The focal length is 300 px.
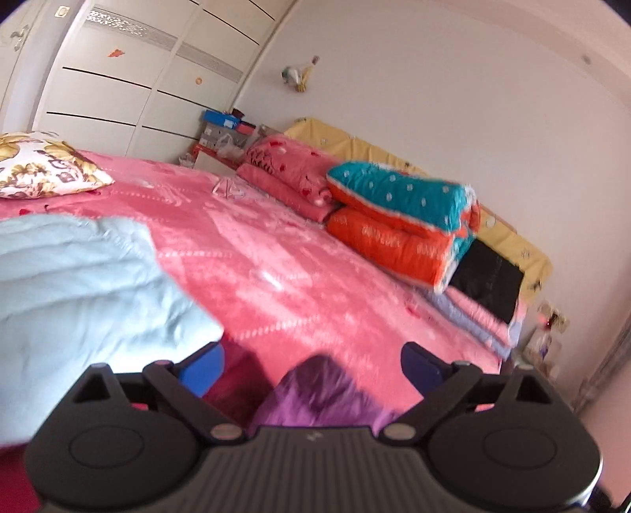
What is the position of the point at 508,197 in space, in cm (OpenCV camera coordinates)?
(110.0, -45.3, 134.1)

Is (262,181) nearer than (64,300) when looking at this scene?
No

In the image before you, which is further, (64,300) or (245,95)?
(245,95)

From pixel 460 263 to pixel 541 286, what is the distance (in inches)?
23.74

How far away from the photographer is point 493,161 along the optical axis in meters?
1.35

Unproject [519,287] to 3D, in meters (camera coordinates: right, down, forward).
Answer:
(0.974, 0.042, 1.140)

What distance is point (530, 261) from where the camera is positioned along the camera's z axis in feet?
4.14

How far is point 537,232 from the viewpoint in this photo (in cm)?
128.5

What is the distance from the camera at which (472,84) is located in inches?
51.29

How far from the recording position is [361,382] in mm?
503

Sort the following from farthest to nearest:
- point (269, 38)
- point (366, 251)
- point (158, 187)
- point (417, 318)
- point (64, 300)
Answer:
point (269, 38) > point (366, 251) > point (417, 318) > point (158, 187) > point (64, 300)

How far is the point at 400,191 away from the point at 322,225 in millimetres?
417

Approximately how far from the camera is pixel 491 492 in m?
0.04

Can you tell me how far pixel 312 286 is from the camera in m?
0.74

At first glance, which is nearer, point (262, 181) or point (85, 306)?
point (85, 306)

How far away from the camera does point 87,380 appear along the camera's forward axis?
0.07m

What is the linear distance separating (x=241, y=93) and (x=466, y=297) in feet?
7.30

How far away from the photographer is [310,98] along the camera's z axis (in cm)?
180.0

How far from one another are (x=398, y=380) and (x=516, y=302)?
3.101ft

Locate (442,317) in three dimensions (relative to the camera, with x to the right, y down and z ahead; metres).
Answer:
(0.547, 0.166, 1.149)

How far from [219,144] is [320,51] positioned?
1032 millimetres

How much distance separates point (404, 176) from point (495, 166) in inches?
29.45

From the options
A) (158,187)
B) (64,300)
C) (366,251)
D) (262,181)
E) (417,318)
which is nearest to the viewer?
(64,300)
